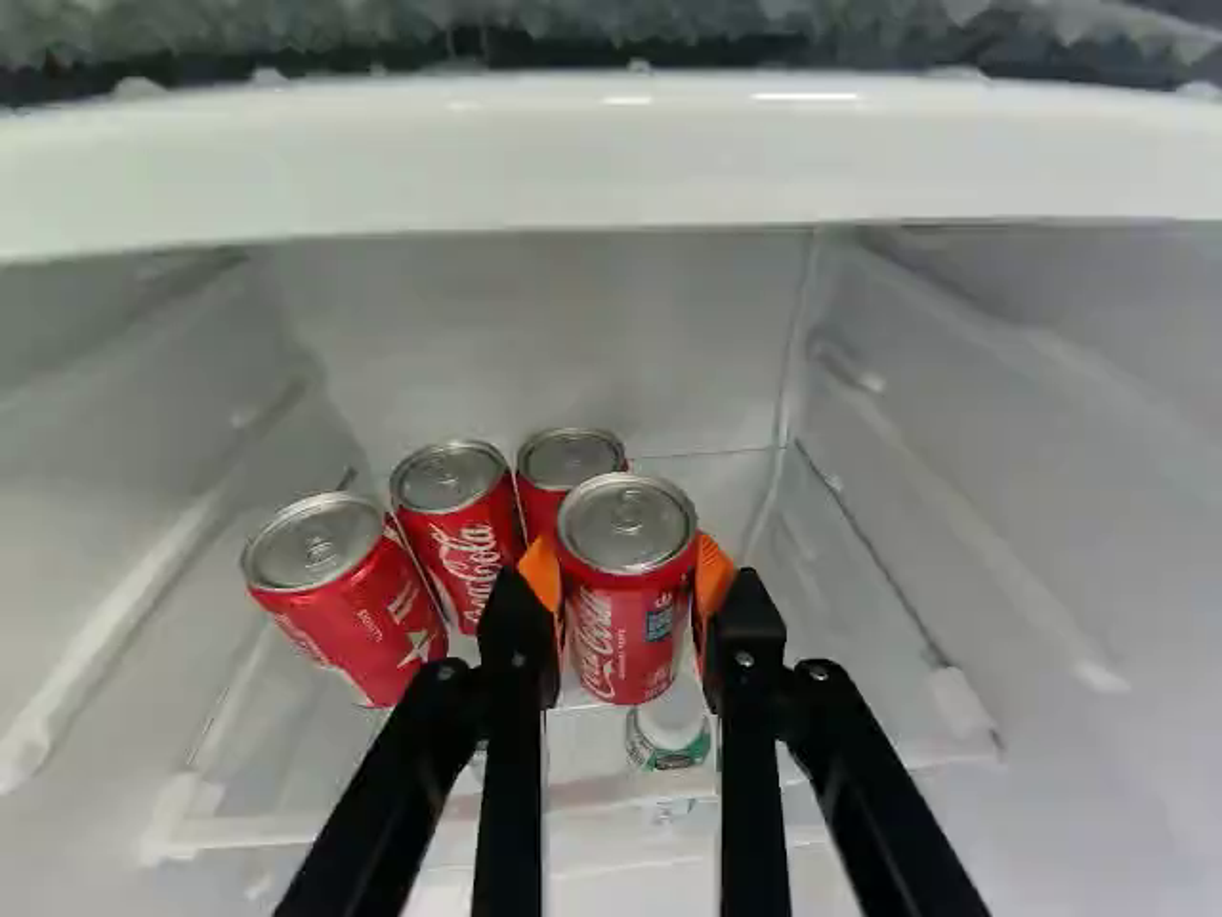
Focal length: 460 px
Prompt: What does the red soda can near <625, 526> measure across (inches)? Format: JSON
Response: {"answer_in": 1.5}

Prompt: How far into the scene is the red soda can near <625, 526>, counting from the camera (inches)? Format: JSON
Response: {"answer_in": 5.6}

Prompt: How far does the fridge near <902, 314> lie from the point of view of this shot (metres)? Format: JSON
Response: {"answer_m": 0.264}

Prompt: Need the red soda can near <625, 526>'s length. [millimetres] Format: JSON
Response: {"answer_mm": 86}

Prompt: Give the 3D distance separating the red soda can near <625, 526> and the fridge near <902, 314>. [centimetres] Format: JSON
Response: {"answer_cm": 22.9}

